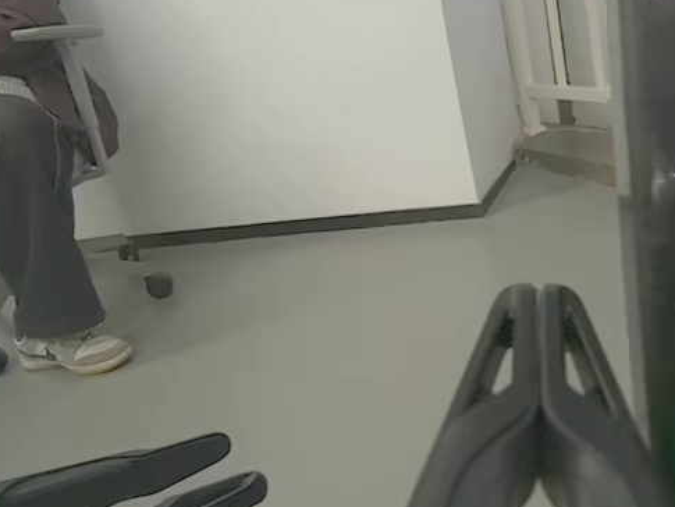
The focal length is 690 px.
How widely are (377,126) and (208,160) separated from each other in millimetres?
457

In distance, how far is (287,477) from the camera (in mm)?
948

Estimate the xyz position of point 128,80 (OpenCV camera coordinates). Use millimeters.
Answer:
(-484, -415, 1765)

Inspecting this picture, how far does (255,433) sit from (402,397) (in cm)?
21.5

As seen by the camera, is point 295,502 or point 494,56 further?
point 494,56

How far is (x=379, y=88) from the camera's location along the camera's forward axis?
1.516 meters

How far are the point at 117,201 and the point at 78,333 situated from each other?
632 mm

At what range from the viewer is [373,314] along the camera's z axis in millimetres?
1289

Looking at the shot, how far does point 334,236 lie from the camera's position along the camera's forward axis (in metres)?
1.704

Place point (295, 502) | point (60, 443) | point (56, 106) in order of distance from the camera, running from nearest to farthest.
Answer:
point (295, 502), point (60, 443), point (56, 106)

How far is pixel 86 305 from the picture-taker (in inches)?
54.14

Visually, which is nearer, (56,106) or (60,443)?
(60,443)

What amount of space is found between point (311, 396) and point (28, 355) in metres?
0.632

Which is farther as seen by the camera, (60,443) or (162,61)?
(162,61)

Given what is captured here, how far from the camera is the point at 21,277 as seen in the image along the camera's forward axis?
1350 millimetres

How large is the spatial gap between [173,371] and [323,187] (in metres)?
0.563

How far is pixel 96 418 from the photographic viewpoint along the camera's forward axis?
1.249 metres

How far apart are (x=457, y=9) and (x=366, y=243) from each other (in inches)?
22.30

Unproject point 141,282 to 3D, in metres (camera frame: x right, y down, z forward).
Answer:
(-0.446, 0.064, 1.791)

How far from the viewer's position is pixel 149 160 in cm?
185.2

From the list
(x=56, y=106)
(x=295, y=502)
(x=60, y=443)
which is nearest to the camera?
(x=295, y=502)

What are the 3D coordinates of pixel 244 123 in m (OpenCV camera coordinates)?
(-0.212, -0.306, 1.692)

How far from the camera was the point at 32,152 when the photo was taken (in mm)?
1266
